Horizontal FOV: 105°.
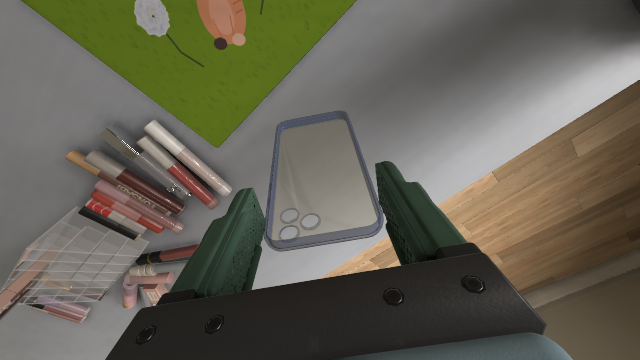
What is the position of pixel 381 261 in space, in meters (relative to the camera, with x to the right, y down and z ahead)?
(0.400, 0.530, 1.607)

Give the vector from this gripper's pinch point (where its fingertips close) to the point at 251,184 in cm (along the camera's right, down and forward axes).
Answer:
(-8.6, -0.3, 16.3)

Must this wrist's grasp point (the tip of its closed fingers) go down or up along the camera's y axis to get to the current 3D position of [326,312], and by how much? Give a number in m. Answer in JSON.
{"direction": "down", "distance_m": 0.021}

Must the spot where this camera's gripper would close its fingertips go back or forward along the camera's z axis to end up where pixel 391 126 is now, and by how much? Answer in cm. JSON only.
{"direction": "forward", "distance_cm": 12.8}

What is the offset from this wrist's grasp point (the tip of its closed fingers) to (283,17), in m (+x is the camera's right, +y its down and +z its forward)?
(-0.031, -0.152, 0.064)

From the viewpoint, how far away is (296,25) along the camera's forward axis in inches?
8.69

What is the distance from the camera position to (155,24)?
0.708ft

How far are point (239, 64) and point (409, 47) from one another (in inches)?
6.44

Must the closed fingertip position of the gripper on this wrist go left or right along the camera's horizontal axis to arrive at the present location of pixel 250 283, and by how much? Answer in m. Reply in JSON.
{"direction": "left", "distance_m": 0.031}

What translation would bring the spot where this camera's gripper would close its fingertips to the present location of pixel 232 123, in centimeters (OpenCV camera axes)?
(-9.4, -7.1, 11.5)

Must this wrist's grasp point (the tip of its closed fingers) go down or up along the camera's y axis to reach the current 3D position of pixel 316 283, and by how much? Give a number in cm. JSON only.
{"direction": "down", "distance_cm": 1.8}

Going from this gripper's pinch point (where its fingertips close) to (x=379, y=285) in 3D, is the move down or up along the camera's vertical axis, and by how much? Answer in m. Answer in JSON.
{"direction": "down", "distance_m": 0.016}

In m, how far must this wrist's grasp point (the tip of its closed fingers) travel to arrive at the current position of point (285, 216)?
0.206

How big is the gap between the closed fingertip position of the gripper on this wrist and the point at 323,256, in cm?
27.2

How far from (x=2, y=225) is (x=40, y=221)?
0.174 ft

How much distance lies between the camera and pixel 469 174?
32.3 centimetres

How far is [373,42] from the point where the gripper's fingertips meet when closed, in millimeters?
168

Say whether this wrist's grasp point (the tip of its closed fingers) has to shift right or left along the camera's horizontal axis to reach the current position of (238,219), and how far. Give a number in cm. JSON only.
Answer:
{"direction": "left", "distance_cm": 3.8}

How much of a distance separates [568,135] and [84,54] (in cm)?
166.3

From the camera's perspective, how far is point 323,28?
223mm
